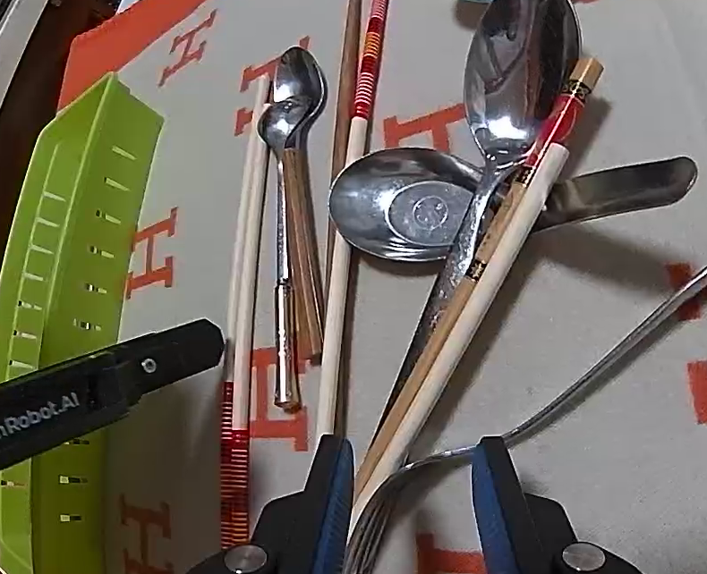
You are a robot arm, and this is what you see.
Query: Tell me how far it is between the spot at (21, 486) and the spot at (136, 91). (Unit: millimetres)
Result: 292 millimeters.
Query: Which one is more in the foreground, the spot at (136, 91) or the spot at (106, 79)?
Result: The spot at (106, 79).
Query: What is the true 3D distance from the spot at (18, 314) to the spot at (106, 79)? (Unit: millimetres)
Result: 169 millimeters.
